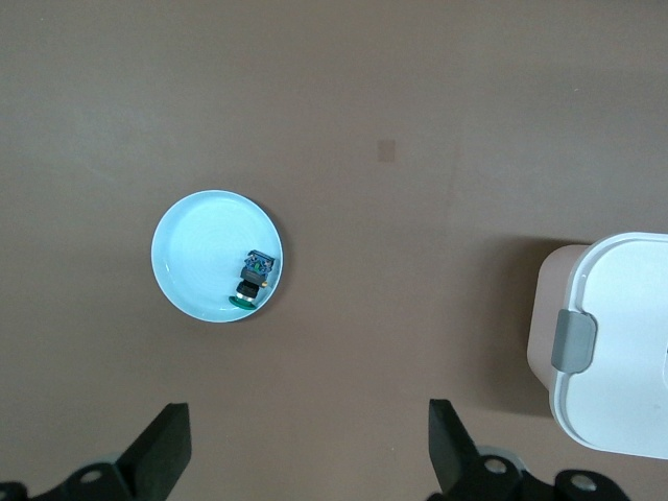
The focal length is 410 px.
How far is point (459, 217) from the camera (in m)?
0.558
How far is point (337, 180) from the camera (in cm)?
56.0
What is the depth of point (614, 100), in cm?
53.2
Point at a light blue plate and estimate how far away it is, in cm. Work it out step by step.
Position in the image: (205, 235)
Opposite edges: (169, 209), (263, 303)
Size in the image = sqrt((263 - 169)^2 + (303 - 209)^2) = 133 px
Real size: about 18.5 cm
Depth = focal length * real size / size in the image = 410 * 18.5 / 133 = 57.0 cm
